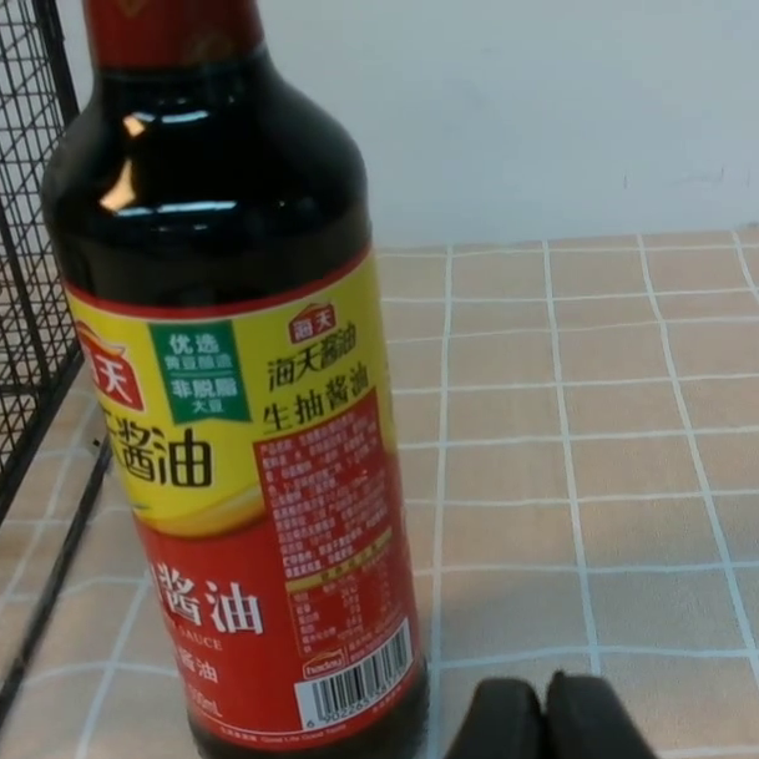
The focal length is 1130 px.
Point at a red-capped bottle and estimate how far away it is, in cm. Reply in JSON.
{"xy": [208, 222], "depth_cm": 19.2}
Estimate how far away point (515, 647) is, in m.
0.358
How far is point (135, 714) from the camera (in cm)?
34.1
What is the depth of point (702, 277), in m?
0.555
